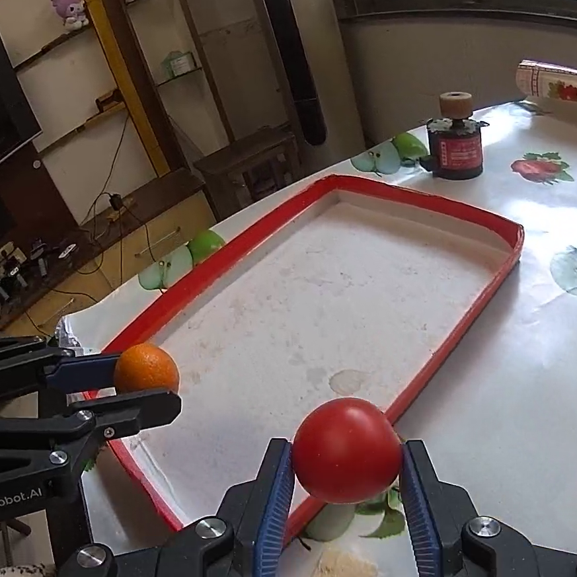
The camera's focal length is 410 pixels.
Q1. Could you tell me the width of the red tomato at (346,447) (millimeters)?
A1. 31

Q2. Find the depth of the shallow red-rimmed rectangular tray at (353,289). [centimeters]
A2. 30.2

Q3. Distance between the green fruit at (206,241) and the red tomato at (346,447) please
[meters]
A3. 0.327

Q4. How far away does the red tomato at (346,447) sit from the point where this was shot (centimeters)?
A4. 10.8

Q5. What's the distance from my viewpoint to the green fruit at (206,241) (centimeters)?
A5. 37.5

